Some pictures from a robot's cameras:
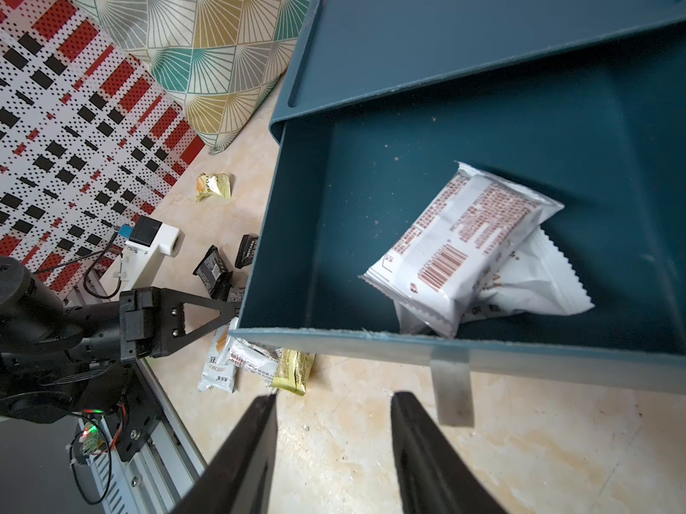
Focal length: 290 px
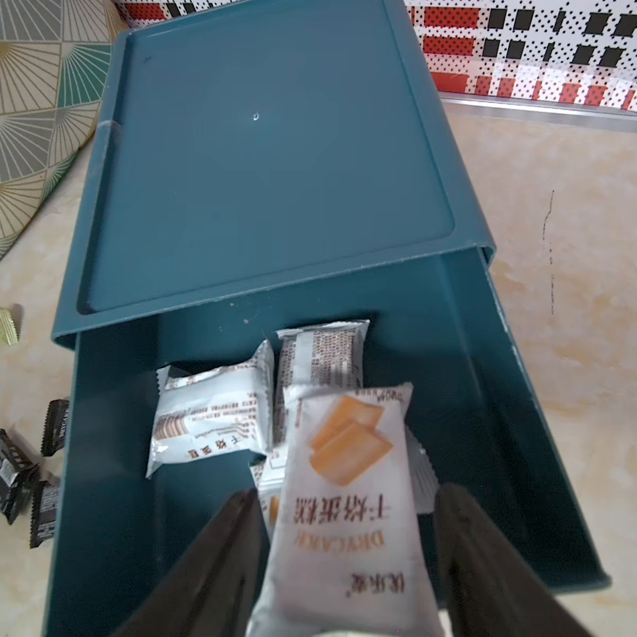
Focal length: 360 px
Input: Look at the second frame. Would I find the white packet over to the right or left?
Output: Left.
